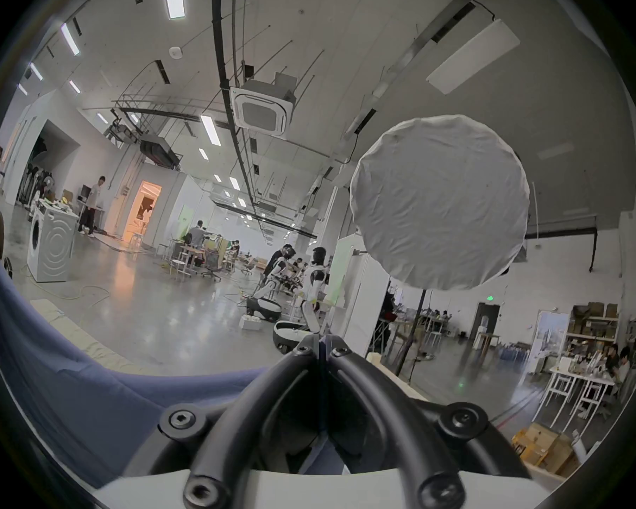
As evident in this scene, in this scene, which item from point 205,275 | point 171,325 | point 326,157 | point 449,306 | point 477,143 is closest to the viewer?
point 477,143

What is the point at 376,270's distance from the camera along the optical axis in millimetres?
2875

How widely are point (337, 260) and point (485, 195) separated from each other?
3.771 meters

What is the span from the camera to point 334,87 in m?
3.504

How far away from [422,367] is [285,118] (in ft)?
17.425

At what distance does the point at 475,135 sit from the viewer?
0.495m

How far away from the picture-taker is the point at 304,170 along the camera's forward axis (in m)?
7.279

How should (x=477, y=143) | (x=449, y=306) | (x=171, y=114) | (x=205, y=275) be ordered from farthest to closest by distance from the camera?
(x=449, y=306) > (x=205, y=275) > (x=171, y=114) > (x=477, y=143)

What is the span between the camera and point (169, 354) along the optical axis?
1.467m

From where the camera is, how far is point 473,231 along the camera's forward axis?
0.665 metres

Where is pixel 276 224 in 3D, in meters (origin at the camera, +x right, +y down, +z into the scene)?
(-1.541, -1.121, 7.308)

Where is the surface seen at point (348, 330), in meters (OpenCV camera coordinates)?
(0.505, 1.280, 3.189)

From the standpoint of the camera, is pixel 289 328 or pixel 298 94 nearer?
pixel 289 328

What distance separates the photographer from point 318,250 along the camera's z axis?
2.843 metres

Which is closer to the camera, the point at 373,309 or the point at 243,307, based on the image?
the point at 373,309

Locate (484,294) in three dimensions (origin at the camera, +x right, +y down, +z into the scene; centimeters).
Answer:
(689.0, 167.0, 626.1)

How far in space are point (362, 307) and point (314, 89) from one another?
4845mm

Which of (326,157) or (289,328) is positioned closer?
(289,328)

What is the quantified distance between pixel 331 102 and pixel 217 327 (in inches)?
210.28

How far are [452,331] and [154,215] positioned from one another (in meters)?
12.526

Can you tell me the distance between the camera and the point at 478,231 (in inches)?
25.56

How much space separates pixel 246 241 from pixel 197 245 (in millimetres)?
1915

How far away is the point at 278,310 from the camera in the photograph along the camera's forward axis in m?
3.699
